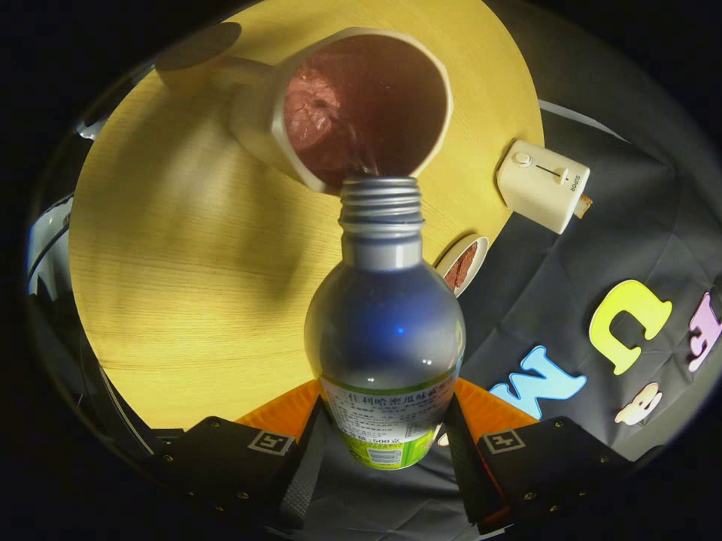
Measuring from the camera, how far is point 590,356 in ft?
1.583

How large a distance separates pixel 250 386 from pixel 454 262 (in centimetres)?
45.4

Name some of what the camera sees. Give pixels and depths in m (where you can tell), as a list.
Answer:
- round wooden counter (180, 285): 0.203 m
- small white appliance (543, 185): 0.356 m
- bottle (385, 331): 0.074 m
- cup (347, 104)
- small round rimmed disc (463, 264): 0.505 m

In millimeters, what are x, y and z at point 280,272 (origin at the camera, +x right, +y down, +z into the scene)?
(-93, 2, 273)

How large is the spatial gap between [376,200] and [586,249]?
823 millimetres

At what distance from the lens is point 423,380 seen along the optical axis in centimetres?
7.6

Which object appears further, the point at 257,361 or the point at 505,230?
the point at 505,230

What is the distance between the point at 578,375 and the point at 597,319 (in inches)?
8.95

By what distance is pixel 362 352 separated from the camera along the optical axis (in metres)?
0.075

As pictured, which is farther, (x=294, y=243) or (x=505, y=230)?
(x=505, y=230)

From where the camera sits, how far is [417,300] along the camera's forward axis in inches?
3.10

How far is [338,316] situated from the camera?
0.264ft

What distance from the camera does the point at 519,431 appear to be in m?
0.059

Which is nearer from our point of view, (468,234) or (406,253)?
(406,253)

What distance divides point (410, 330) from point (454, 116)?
1.222ft

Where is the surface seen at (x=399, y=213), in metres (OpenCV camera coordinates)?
(0.012, -0.021, 0.076)

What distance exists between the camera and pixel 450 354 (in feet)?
0.264

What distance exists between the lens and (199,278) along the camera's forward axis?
21.4 cm
